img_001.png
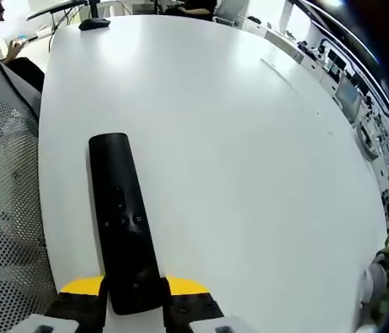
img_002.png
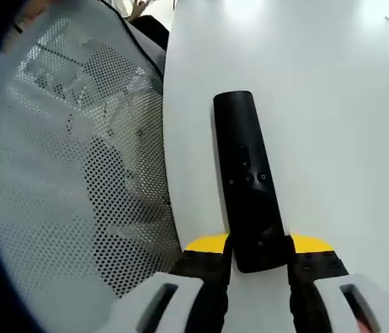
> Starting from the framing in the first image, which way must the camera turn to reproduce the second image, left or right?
left
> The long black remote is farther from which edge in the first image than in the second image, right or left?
right
